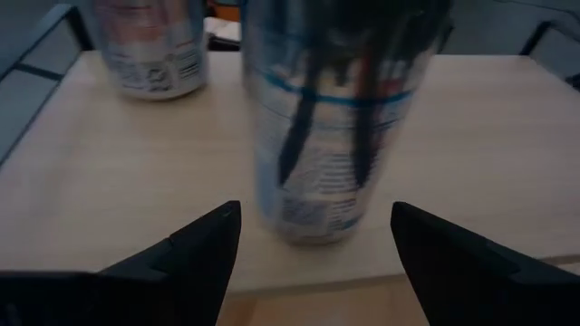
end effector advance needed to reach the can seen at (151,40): 6.4 cm
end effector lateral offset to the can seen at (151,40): left 8.2 cm
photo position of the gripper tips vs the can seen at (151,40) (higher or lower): lower
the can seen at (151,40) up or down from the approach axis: up
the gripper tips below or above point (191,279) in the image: above
